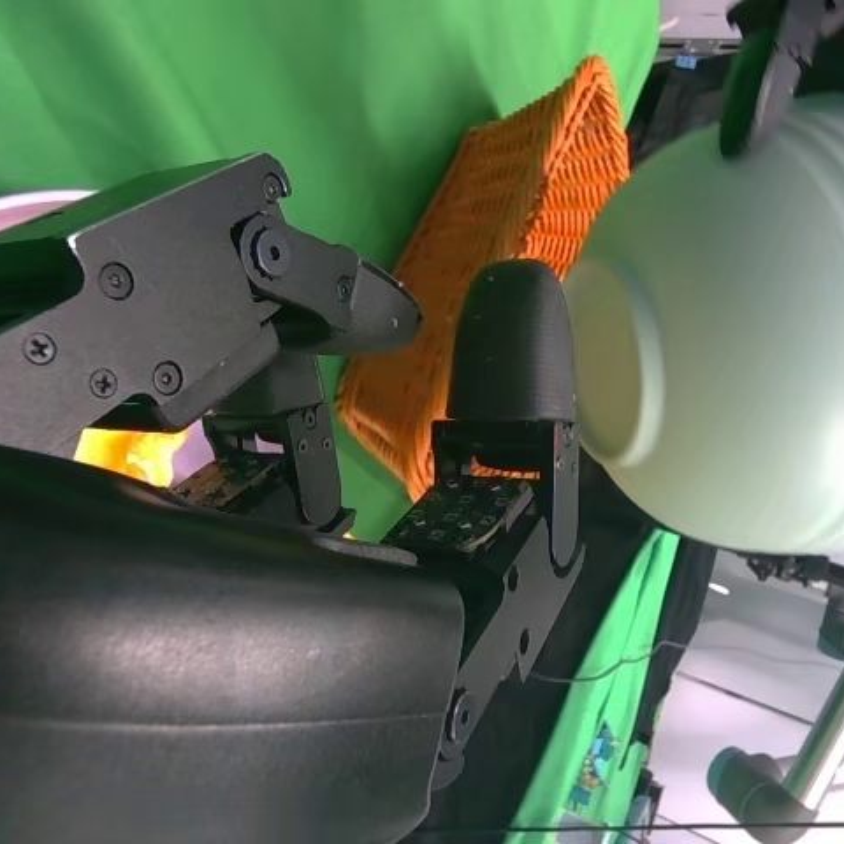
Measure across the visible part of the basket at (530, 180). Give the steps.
True size ~ 26.2 cm
Edge pixels: (365, 446), (604, 63)
Apparent size = sqrt((604 - 365)**2 + (446 - 63)**2) = 451 px
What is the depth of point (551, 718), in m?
0.816
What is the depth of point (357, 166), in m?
0.354
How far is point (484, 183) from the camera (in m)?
0.390
